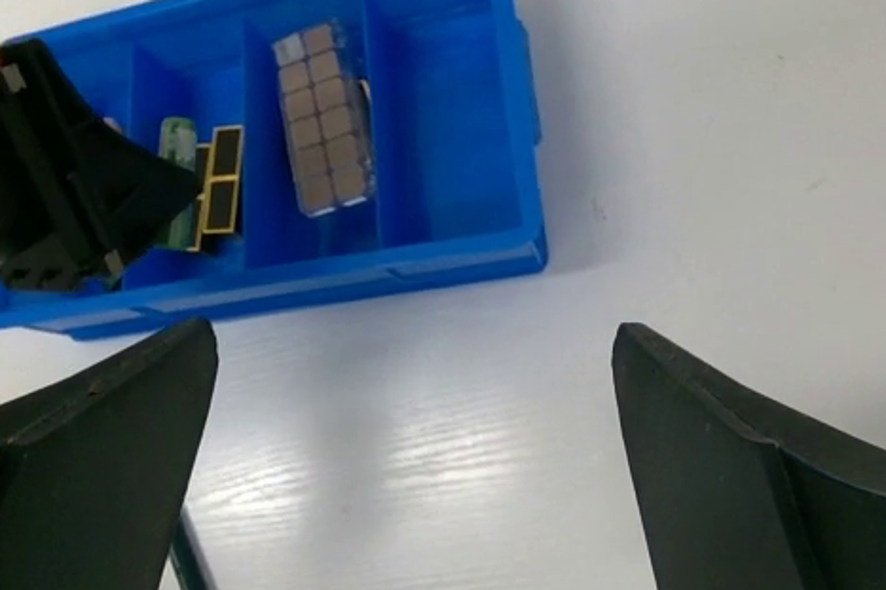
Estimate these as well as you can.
| the blue bin at <420, 0> forward separation from fingertips along the tool axis | 13.7 inches |
